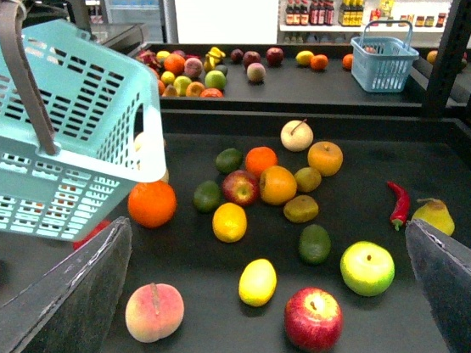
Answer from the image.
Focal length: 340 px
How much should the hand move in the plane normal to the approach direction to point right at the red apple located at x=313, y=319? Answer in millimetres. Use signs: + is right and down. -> [93, 352]
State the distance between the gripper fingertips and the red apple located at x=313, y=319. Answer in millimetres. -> 419
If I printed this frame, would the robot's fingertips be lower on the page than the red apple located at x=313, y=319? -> no
